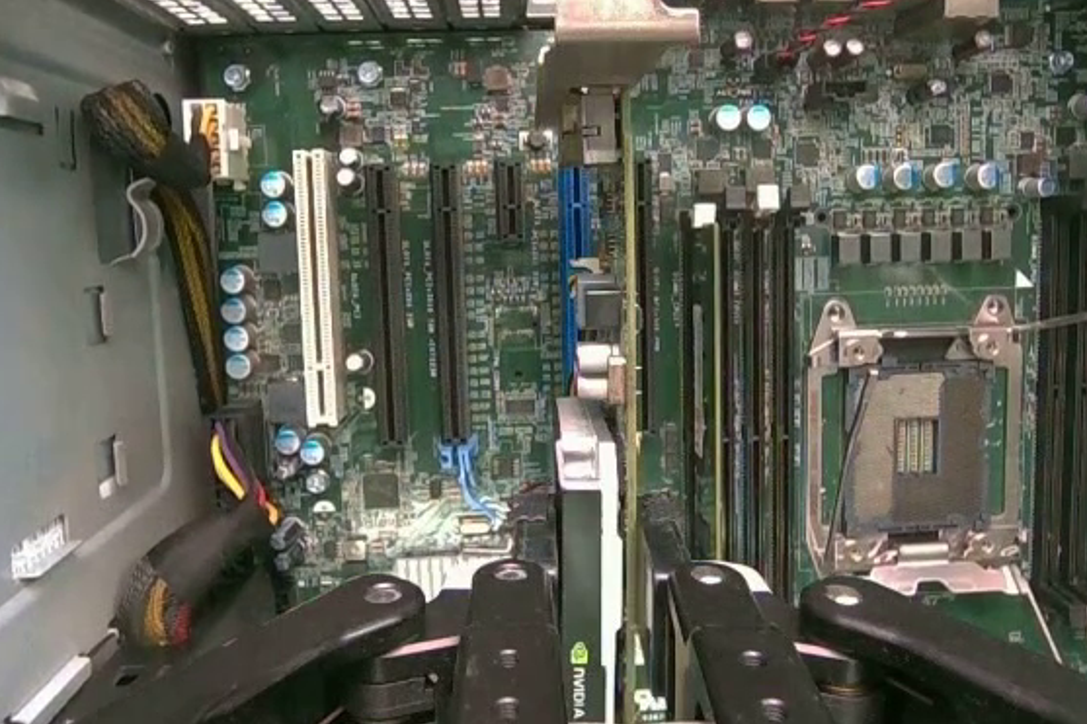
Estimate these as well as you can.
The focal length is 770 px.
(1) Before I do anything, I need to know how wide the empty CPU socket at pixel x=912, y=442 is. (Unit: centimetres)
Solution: around 7.7 cm
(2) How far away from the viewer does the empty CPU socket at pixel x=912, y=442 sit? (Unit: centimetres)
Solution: around 26.2 cm
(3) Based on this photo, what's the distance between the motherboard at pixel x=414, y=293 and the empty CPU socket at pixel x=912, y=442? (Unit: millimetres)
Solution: around 176 mm
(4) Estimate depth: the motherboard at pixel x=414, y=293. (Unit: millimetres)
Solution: around 251 mm
